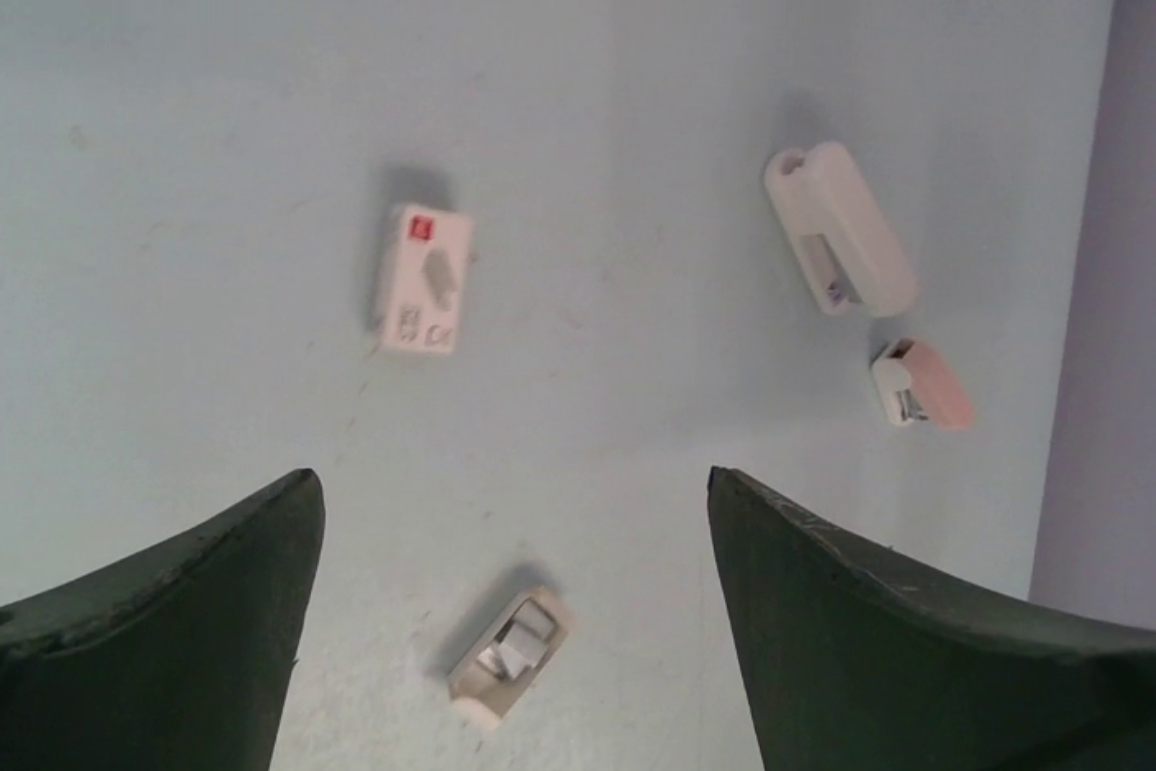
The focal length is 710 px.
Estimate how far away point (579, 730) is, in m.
0.38
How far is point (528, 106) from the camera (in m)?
0.30
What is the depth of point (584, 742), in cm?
38.2
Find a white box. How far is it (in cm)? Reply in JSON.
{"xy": [428, 245], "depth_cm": 26.8}
